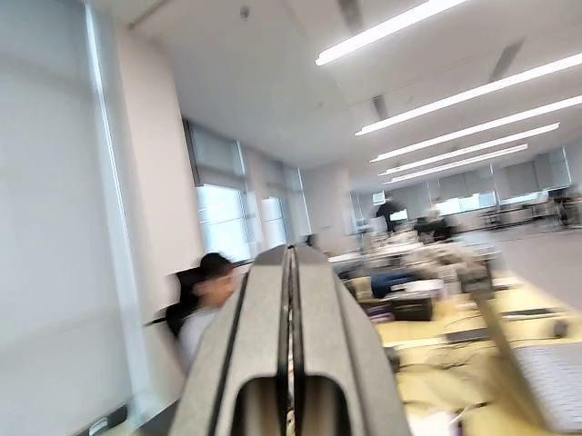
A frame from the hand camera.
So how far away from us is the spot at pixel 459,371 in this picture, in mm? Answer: 711 mm
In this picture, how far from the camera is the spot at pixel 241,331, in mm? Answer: 64 mm
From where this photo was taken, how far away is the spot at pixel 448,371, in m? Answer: 0.720 m
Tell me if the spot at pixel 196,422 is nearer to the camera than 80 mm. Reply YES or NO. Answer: YES
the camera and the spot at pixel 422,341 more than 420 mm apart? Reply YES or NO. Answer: YES
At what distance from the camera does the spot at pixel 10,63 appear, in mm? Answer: 1424 mm
